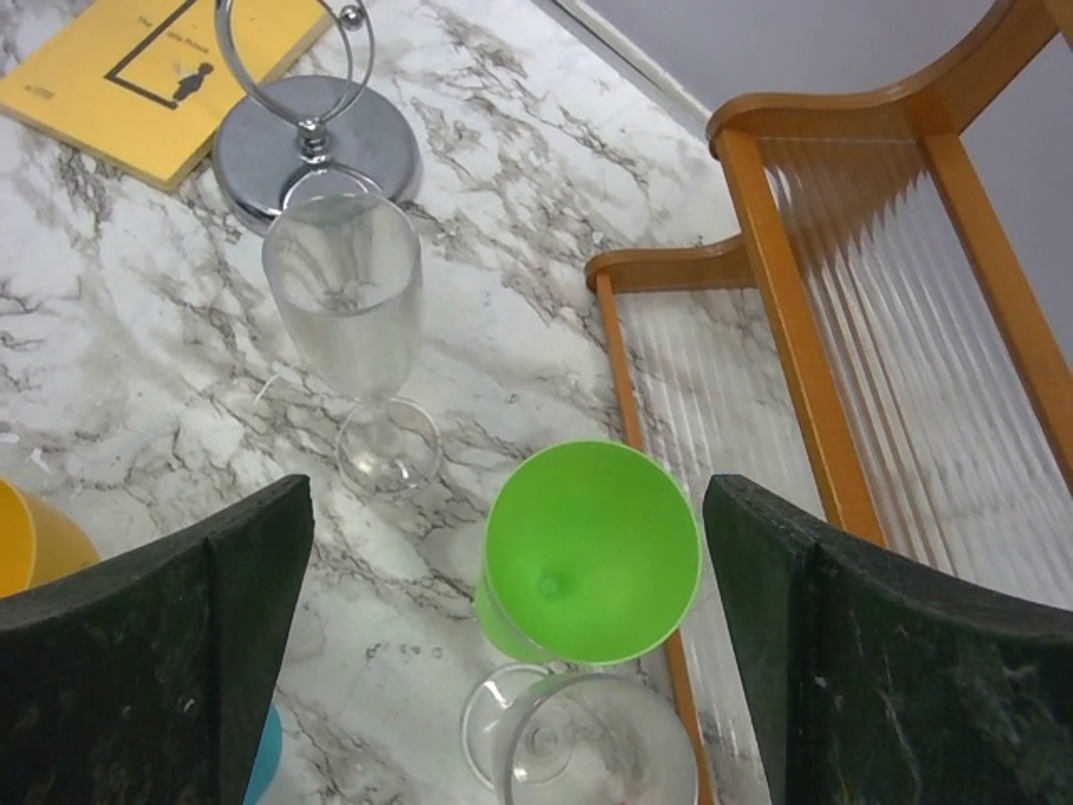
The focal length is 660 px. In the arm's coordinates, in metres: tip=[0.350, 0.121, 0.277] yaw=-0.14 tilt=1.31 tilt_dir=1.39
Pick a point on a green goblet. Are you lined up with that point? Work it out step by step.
Green goblet: pixel (590, 545)
Where the gripper would land if it went straight down: (479, 568)
Error right in the image ≈ 0.059 m
Error up in the image ≈ 0.025 m
Image right, in the arm's axes = (cos(yaw), sin(yaw)) = (cos(-0.14), sin(-0.14)) = (0.990, -0.140)
Image up, in the arm's axes = (-sin(yaw), cos(yaw)) = (0.140, 0.990)
Move = error right × image right + error up × image up = 0.059 × (0.990, -0.140) + 0.025 × (0.140, 0.990) = (0.062, 0.016) m
Goal = tip + move = (0.350, 0.121) + (0.062, 0.016) = (0.412, 0.137) m
Distance to move = √(0.062² + 0.016²) = 0.064 m
Lined up (within 0.02 m)? 0.064 ≥ 0.02, so no
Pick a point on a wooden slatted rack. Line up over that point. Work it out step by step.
Wooden slatted rack: pixel (872, 336)
Where the gripper would land if it went straight down: (479, 568)
Error right in the image ≈ 0.306 m
Error up in the image ≈ 0.207 m
Image right, in the arm's axes = (cos(yaw), sin(yaw)) = (cos(-0.14), sin(-0.14)) = (0.990, -0.140)
Image up, in the arm's axes = (-sin(yaw), cos(yaw)) = (0.140, 0.990)
Move = error right × image right + error up × image up = 0.306 × (0.990, -0.140) + 0.207 × (0.140, 0.990) = (0.332, 0.162) m
Goal = tip + move = (0.350, 0.121) + (0.332, 0.162) = (0.682, 0.283) m
Distance to move = √(0.332² + 0.162²) = 0.369 m
Lined up already (within 0.02 m)? 0.369 ≥ 0.02, so no
